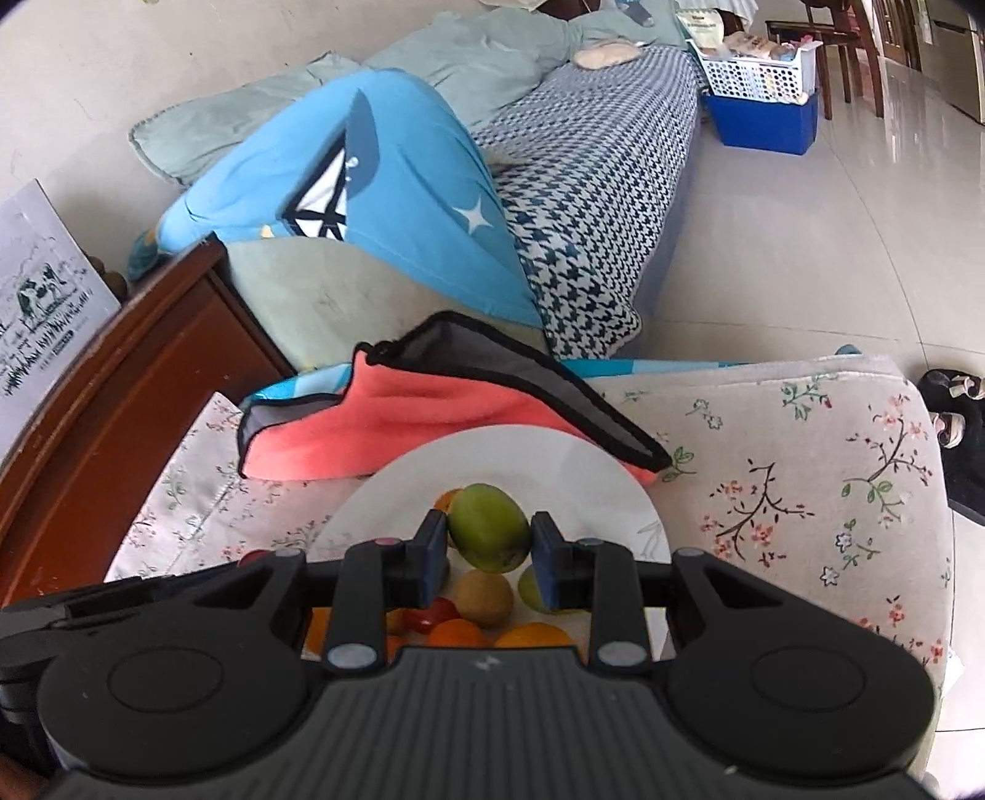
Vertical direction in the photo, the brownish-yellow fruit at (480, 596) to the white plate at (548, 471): up.
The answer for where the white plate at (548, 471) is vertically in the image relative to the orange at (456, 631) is up.
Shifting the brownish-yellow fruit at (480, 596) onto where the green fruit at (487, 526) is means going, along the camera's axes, 0.3 cm right, 4.6 cm up and 5.7 cm back.
